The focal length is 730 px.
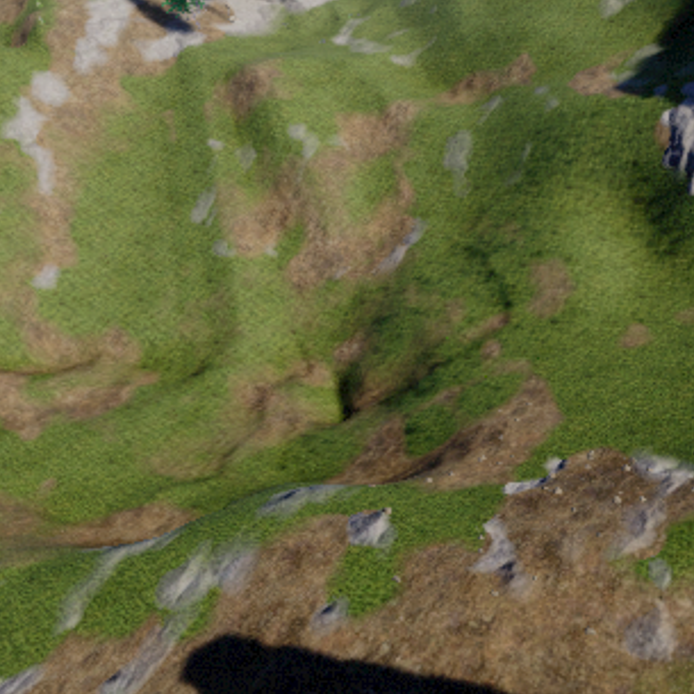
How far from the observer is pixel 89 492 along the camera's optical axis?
37.3 meters

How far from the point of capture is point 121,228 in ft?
176

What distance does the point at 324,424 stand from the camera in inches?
1584

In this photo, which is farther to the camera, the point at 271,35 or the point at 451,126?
the point at 271,35

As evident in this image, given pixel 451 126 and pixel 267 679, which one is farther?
pixel 451 126

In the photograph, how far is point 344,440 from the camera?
3730 centimetres

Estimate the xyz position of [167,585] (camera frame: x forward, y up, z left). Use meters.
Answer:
(26.94, -8.25, 6.18)

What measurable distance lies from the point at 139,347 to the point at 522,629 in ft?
111

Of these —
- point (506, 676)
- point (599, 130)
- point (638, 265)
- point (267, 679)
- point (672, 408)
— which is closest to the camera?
point (506, 676)

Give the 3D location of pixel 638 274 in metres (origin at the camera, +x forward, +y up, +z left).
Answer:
(37.83, 3.97, -15.73)

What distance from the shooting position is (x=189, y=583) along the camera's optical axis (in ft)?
87.5

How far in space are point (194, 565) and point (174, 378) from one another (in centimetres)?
2005

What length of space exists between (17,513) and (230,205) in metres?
25.6

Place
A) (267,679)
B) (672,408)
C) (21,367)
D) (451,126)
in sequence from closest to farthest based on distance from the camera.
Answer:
(267,679), (672,408), (21,367), (451,126)

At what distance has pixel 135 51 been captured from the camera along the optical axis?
62.4 m

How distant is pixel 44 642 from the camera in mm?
26665

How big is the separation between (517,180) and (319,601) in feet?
102

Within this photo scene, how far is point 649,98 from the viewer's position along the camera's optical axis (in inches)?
1644

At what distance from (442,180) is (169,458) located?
25.7 meters

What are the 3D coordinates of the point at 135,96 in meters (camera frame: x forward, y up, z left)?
(60.41, 20.94, 17.38)

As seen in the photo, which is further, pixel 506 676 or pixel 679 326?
pixel 679 326

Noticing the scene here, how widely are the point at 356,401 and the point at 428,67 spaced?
32.7m

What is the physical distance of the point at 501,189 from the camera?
46247 mm
